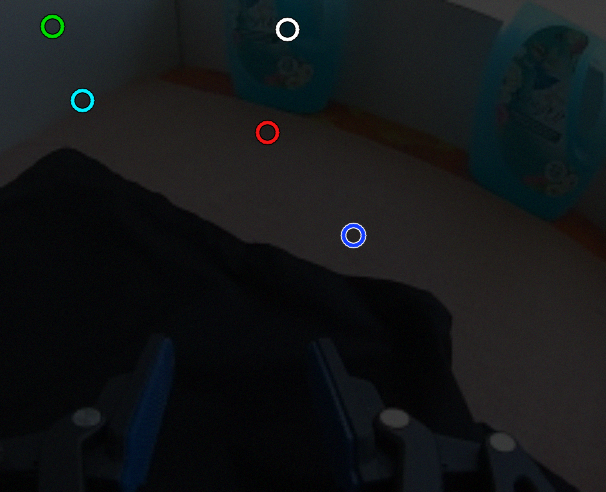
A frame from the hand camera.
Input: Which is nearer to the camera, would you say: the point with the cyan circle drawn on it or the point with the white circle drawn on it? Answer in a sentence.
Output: That would be the point with the white circle drawn on it.
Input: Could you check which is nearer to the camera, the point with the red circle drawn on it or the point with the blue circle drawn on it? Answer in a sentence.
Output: The point with the blue circle drawn on it sits closer.
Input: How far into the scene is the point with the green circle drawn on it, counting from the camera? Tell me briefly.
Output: 0.365 meters from the camera.
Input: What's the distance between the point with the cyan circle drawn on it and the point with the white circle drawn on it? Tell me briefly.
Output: About 0.328 meters, straight-line.
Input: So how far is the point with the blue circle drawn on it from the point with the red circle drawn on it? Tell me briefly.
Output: ~0.183 meters
